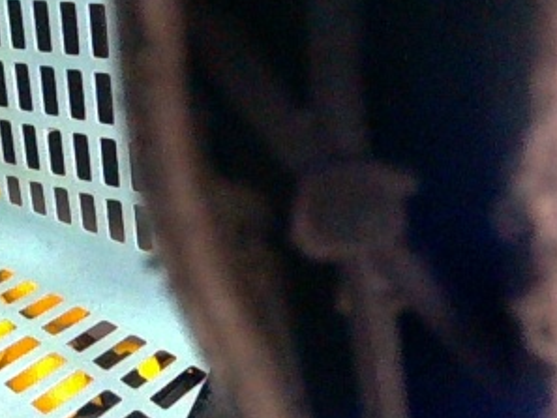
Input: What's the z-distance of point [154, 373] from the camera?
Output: Around 26.5 cm.
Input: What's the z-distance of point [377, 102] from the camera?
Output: Around 5.7 cm.
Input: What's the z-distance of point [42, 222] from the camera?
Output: Around 31.5 cm.
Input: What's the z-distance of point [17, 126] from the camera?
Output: Around 30.5 cm.
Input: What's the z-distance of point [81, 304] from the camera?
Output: Around 29.4 cm.
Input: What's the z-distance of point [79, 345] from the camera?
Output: Around 28.3 cm.
